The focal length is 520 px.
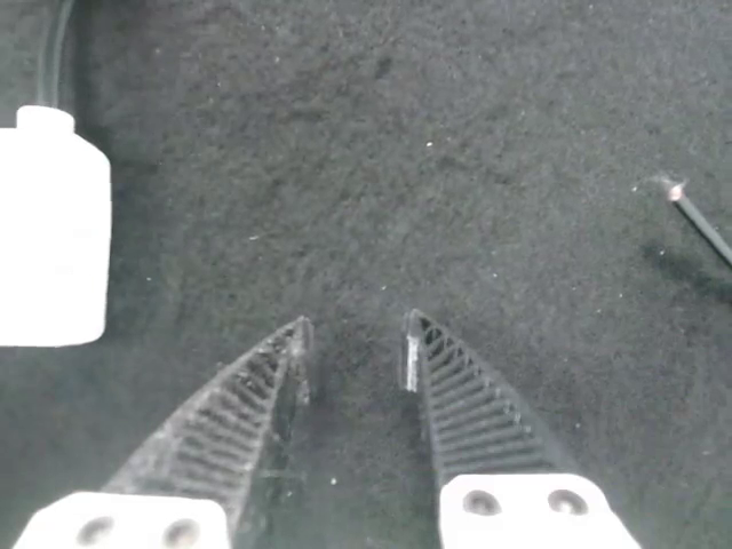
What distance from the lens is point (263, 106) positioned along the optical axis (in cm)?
14.0

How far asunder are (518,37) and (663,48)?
4.2 cm

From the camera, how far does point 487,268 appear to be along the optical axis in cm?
14.0

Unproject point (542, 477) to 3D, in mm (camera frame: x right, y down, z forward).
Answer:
(28, 32, 80)

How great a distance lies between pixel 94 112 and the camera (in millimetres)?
137

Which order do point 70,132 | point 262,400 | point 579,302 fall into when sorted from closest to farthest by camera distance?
point 262,400, point 70,132, point 579,302

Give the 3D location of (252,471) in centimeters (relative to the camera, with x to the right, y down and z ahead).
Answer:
(-1.7, 3.3, 8.5)

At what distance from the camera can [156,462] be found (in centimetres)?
8.5

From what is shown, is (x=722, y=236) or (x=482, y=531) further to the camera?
(x=722, y=236)

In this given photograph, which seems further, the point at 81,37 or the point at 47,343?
the point at 81,37

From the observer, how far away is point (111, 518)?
73 millimetres

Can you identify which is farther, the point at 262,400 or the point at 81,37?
the point at 81,37

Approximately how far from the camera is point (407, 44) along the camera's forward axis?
14.3 centimetres

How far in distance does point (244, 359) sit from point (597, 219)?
101 mm

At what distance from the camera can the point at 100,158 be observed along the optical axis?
0.125 m

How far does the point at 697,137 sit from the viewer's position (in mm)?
147

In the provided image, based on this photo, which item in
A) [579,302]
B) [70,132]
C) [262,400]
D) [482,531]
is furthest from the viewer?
[579,302]

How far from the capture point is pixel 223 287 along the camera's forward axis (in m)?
0.136

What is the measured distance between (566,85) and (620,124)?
0.061 ft

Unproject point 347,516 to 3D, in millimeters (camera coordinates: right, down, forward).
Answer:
(-3, 64, 134)

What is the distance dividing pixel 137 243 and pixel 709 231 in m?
0.150

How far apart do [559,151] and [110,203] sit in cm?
12.1

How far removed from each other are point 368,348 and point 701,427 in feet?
0.306
